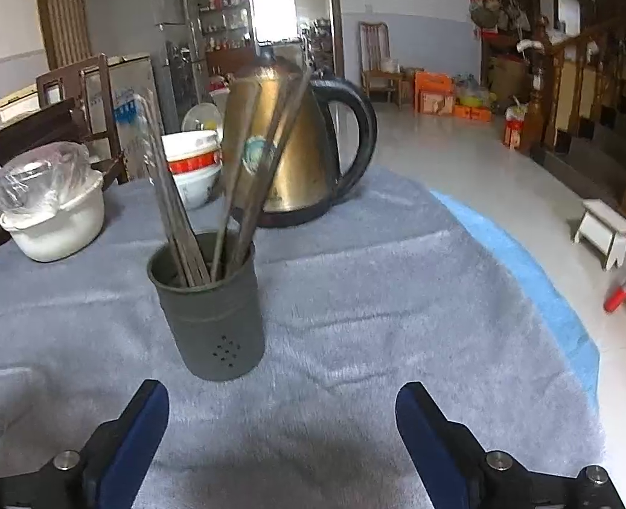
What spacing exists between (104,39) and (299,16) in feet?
8.67

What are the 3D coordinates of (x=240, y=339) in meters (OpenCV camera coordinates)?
(-0.055, 0.065, 0.274)

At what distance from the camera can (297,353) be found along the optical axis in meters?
0.31

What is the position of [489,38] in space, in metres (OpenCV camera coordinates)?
(2.364, -2.850, 3.873)

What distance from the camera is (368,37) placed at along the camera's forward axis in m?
3.90

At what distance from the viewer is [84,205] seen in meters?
0.46

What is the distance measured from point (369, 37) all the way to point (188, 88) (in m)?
2.29

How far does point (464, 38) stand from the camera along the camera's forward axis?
12.839 feet

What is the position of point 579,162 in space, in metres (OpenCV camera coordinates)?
(2.028, -0.732, 2.217)

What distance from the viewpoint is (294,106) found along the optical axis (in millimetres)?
258

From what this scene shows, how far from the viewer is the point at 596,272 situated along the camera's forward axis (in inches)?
54.14

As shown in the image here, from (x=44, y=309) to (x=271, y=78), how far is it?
40.2 cm

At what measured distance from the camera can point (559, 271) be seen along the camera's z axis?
1.41 metres

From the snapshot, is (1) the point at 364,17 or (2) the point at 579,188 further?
(1) the point at 364,17

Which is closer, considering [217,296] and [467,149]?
[217,296]

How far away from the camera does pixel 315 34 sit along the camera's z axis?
4154 millimetres

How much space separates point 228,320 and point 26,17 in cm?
262.8

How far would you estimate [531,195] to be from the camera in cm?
205.6

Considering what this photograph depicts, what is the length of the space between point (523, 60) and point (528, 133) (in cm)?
193.1

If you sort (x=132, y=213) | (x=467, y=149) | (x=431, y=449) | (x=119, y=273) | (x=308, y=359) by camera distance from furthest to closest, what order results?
(x=467, y=149) > (x=132, y=213) > (x=119, y=273) > (x=308, y=359) > (x=431, y=449)

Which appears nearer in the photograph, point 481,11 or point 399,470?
point 399,470

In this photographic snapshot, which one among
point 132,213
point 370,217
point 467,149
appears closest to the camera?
point 370,217

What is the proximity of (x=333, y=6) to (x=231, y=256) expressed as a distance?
4.60 metres
